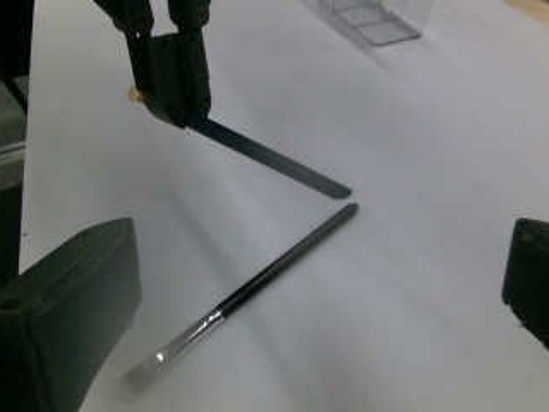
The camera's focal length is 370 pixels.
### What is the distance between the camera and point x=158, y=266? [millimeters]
206 mm.

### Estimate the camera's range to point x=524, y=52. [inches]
13.4 in.

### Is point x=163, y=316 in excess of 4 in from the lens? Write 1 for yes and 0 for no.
1

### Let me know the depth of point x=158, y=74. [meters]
0.157 m.

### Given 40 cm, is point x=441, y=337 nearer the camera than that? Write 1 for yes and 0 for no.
1

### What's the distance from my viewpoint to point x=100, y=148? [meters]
0.270 m.

